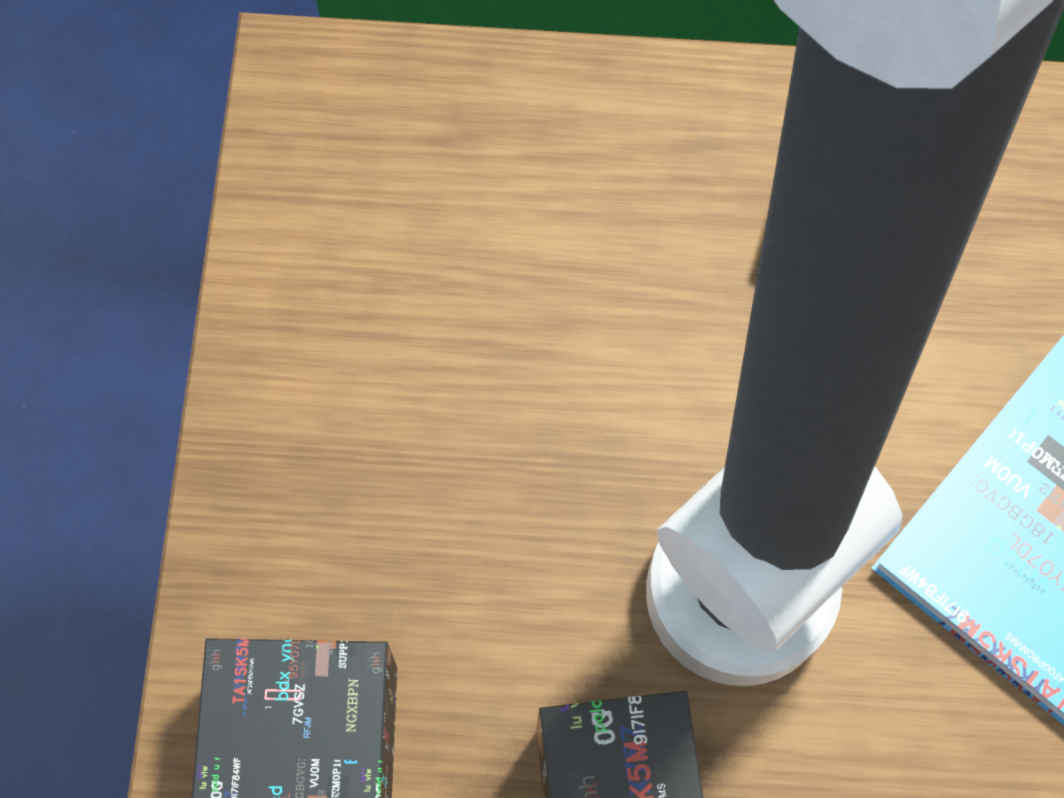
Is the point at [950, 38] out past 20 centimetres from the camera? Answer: Yes.
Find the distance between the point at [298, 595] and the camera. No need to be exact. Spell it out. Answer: Seventy-five centimetres.
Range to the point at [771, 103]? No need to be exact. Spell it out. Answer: Eighty-four centimetres.
